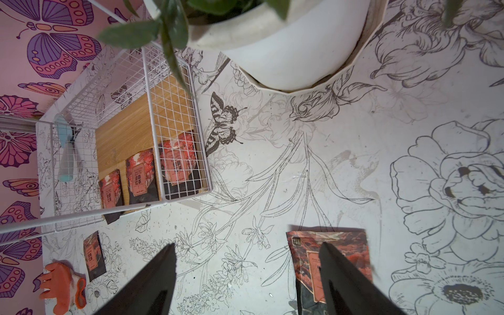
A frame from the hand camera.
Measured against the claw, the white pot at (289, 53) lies right.
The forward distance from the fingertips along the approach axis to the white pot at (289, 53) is 7 centimetres.
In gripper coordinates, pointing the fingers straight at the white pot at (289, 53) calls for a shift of 3 centimetres right and 9 centimetres up.
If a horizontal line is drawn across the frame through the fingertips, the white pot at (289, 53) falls above it.
